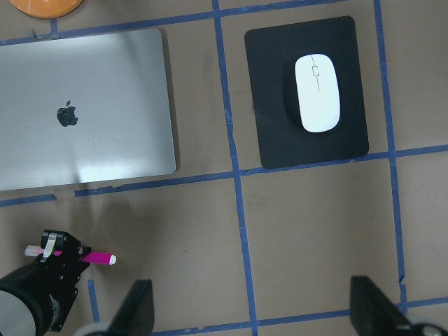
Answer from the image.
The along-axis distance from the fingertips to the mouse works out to 0.323m.
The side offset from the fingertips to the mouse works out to 0.117m right.
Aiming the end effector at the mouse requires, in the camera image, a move up.
